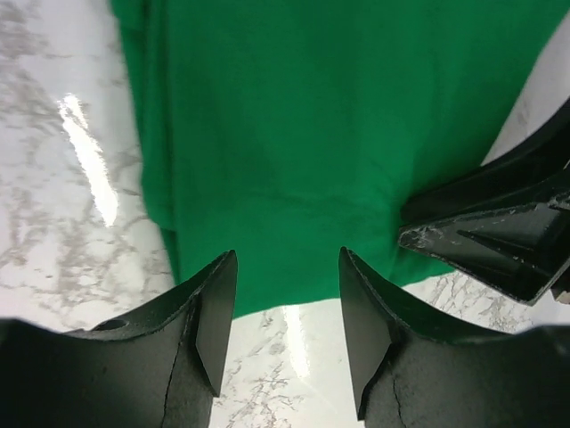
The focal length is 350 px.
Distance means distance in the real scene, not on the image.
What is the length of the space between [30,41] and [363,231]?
0.191 meters

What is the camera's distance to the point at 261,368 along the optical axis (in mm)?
275

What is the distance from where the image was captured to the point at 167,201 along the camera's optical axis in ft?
0.595

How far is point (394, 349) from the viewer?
2.77 inches

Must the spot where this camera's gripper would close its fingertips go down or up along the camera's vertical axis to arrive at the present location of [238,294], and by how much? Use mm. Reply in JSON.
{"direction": "down", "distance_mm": 29}

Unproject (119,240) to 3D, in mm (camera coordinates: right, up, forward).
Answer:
(-94, -14, 193)

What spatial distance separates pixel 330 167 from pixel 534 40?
0.153m

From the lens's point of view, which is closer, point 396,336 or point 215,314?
point 396,336

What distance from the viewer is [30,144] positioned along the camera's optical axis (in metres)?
0.160

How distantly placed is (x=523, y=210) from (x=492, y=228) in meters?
0.019

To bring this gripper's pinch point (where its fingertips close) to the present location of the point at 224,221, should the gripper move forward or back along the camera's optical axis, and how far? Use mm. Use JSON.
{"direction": "forward", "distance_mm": 36}

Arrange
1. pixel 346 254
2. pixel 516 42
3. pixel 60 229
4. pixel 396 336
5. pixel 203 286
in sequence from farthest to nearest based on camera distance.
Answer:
1. pixel 516 42
2. pixel 60 229
3. pixel 346 254
4. pixel 203 286
5. pixel 396 336

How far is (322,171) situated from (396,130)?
0.157ft

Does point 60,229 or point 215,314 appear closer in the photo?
point 215,314

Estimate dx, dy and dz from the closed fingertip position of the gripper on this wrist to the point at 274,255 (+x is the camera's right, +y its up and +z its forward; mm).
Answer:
(-7, -4, 53)

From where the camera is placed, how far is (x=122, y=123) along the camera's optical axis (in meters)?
0.169

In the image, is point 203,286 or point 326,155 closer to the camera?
point 203,286

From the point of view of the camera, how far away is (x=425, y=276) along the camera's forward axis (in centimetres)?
26.0

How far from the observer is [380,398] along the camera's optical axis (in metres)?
0.081

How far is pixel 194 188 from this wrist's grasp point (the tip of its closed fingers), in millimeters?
61

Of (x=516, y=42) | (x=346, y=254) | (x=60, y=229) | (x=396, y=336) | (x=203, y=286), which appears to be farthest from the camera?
(x=516, y=42)

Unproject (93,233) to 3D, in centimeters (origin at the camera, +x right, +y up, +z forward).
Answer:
(-10.5, -1.0, 18.6)

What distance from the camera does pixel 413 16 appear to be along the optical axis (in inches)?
6.64

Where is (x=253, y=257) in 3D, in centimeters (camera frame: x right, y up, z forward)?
(-2.1, -2.4, 19.9)

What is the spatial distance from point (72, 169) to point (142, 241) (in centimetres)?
5.1

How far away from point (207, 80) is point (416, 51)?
0.341ft

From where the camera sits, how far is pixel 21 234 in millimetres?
174
